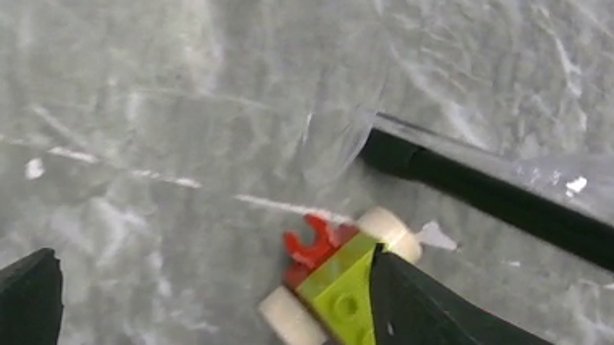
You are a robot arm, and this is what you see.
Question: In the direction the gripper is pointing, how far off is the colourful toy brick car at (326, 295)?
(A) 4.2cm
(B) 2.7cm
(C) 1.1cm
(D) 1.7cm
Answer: (B) 2.7cm

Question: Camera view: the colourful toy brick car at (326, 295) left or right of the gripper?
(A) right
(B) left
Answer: (A) right

